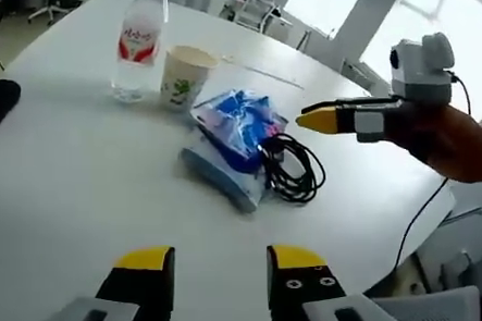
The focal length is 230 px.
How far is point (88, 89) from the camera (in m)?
0.276
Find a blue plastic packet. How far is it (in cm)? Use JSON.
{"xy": [237, 119], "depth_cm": 27.4}
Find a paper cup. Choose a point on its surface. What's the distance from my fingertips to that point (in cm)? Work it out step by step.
Where the fingertips would meet: at (216, 236), depth ≈ 12.4 cm
Paper cup: at (188, 68), depth ≈ 27.0 cm
Ahead = object depth − fingertip depth = 27.0 − 12.4 = 14.6 cm
Right of the fingertips ≈ -3.7 cm
Down from the fingertips ≈ -14.9 cm
Straight-line distance = √(ahead² + right² + down²) = √(14.6² + (-3.7)² + (-14.9)²) = 21.2 cm
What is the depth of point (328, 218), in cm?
29.2
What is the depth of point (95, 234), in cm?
16.0
